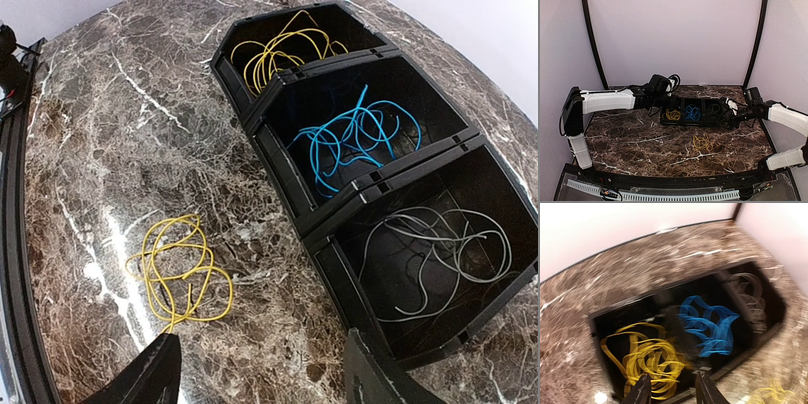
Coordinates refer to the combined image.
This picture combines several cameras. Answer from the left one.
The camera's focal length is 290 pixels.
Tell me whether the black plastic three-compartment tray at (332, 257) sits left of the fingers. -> No.
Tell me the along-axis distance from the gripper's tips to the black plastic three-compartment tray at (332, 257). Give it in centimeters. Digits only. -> 10
